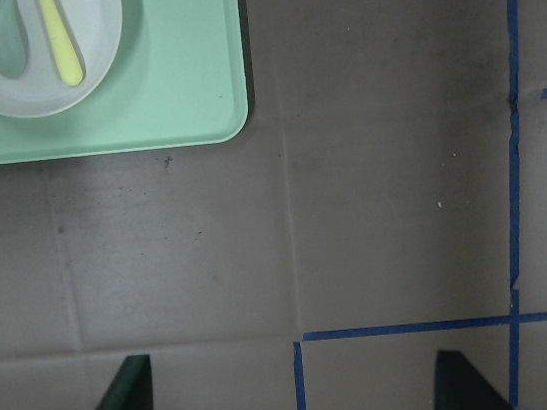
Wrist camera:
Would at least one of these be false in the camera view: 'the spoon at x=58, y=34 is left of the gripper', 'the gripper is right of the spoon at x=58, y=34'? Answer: no
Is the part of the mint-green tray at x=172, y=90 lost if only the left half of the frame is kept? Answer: no
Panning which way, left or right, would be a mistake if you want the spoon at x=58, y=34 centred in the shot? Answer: right
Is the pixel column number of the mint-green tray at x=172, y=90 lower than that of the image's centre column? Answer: yes
